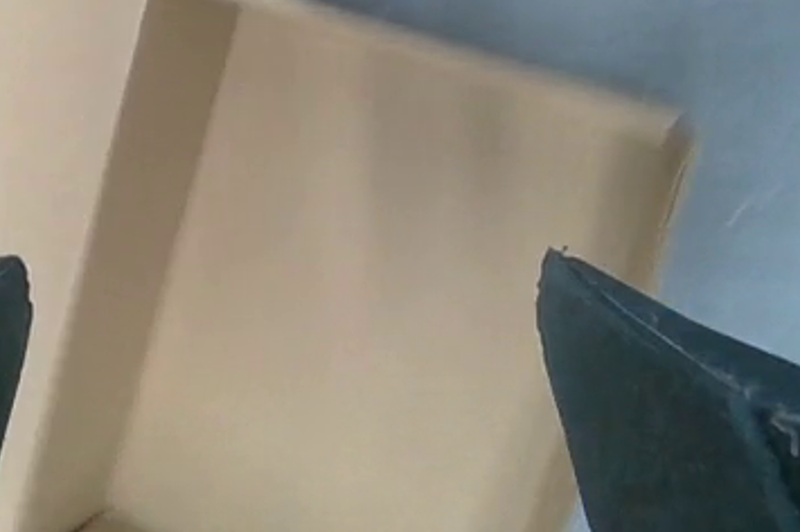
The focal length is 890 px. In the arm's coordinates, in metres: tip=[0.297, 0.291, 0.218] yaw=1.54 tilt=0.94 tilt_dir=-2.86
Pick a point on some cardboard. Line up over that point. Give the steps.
Cardboard: pixel (287, 481)
Spot straight below the gripper: (486, 213)
Gap right in the picture: about -0.085 m
Gap up in the picture: about -0.117 m
Picture right, in the arm's axes = (cos(yaw), sin(yaw)) = (cos(1.54), sin(1.54)) = (0.031, 1.000)
Picture up, in the arm's axes = (-sin(yaw), cos(yaw)) = (-1.000, 0.031)
Move = gap right * picture right + gap up * picture up = -0.085 * (0.031, 1.000) + (-0.117) * (-1.000, 0.031) = (0.114, -0.089) m
Goal = tip + move = (0.297, 0.291) + (0.114, -0.089) = (0.411, 0.202) m
Distance to move = sqrt(0.114^2 + (-0.089)^2) = 0.145 m
Lined up already (within 0.02 m)? 0.145 >= 0.02, so no
